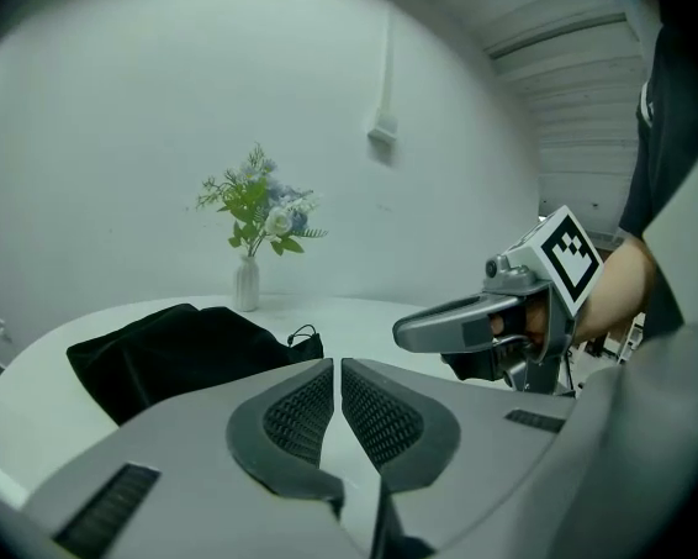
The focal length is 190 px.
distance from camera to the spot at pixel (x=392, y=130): 20.1 in
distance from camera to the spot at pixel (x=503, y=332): 5.1 in
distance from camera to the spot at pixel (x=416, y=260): 29.6 in
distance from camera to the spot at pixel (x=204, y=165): 14.2 in
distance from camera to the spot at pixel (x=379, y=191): 23.7 in
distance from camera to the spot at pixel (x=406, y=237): 27.6 in
